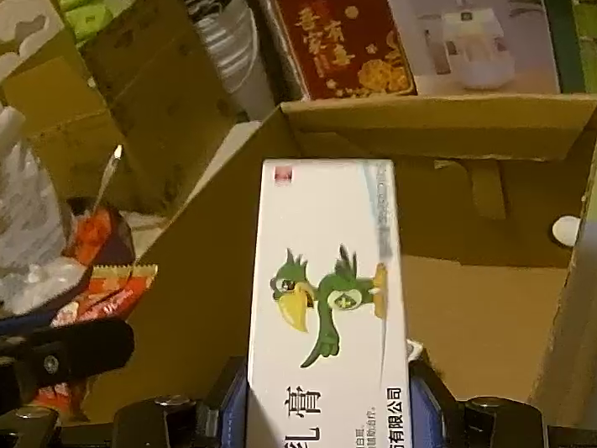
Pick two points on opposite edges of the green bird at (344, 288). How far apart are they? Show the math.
Physical size ~ 2.6 cm
Opposite edges: (282, 315), (385, 271)
Size in the image = sqrt((385 - 282)**2 + (315 - 271)**2) = 112 px
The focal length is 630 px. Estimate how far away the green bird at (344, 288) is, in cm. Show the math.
Distance from the camera = focal length * physical size / size in the image = 630 * 2.6 / 112 = 14.6 cm
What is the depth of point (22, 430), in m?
0.083
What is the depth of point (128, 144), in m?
1.145
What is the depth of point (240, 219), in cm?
38.4
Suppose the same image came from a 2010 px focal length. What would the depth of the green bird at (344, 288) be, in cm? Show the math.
Distance from the camera = focal length * physical size / size in the image = 2010 * 2.6 / 112 = 46.7 cm
